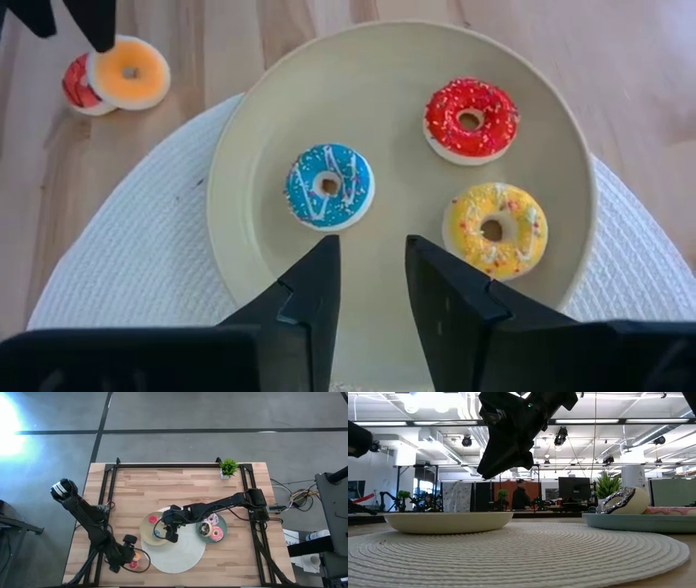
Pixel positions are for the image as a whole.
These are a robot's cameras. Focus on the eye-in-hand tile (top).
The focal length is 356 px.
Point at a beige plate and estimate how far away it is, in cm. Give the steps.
Position in the image: (565, 141)
Edge pixels: (235, 299), (559, 97)
Apparent span = √((559 - 235)² + (299 - 97)²) = 382 px
True span ≈ 19.6 cm
Distance from the camera = focal length × true span / apparent span = 356 × 19.6 / 382 = 18.3 cm
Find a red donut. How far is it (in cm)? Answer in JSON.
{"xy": [471, 120], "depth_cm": 19.8}
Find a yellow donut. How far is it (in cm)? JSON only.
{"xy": [495, 230], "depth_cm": 17.9}
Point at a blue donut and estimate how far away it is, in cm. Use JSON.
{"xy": [329, 186], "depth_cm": 19.4}
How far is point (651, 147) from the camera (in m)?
0.193
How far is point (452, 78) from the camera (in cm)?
20.9
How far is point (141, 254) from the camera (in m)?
0.219
